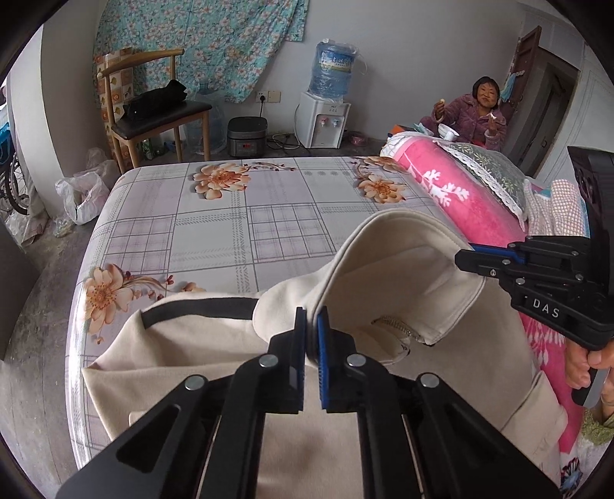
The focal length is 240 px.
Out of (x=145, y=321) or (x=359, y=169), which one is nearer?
(x=145, y=321)

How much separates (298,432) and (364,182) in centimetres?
38.6

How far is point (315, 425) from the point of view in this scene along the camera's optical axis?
0.149 m

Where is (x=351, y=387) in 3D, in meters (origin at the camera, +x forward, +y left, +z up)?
(0.070, -0.015, -0.043)

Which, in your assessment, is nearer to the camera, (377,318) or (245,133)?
(377,318)

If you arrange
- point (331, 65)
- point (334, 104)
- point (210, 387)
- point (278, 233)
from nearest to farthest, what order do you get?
point (210, 387), point (278, 233), point (331, 65), point (334, 104)

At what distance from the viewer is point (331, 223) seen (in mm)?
318

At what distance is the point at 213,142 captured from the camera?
120.5cm

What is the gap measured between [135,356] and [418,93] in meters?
2.193

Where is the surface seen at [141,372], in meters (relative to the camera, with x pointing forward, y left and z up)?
(0.136, 0.132, -0.090)

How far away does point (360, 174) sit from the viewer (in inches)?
16.42

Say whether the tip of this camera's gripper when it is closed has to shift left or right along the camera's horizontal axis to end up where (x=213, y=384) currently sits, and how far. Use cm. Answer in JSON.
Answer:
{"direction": "left", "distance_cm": 3.3}

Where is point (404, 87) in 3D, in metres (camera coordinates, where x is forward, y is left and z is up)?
(1.376, -0.766, 1.345)

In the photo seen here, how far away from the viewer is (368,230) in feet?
0.501

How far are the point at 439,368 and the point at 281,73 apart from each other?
167.5 centimetres

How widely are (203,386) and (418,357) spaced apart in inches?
7.46

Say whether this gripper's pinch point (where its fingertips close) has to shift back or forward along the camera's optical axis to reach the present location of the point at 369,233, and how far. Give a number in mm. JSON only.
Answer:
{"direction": "forward", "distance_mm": 24}

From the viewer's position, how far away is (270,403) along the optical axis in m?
0.066

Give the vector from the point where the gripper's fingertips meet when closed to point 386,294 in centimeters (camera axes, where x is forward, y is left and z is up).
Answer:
(4.1, -6.0, 0.7)

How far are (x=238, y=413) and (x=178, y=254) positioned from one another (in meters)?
0.237

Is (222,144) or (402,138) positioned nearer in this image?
(402,138)

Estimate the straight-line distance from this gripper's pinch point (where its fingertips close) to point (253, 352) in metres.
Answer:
0.071

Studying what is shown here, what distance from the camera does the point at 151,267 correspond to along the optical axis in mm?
226

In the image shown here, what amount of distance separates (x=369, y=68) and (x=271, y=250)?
171.7cm

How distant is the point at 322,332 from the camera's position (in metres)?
0.097

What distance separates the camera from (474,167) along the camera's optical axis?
0.451m

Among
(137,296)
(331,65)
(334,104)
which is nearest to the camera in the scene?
(137,296)
